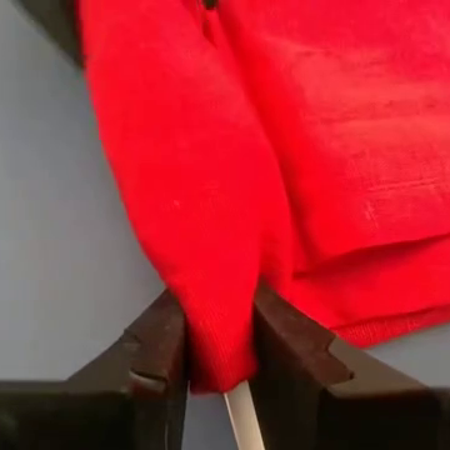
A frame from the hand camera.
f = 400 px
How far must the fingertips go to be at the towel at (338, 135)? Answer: It's 0.064 meters.
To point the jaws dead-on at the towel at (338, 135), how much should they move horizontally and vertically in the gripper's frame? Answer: Move 0.040 meters right and 0.038 meters up.
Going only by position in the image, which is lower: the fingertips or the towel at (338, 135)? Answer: The fingertips are lower in the image.
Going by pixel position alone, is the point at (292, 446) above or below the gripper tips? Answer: In the picture, the point at (292, 446) is below the gripper tips.
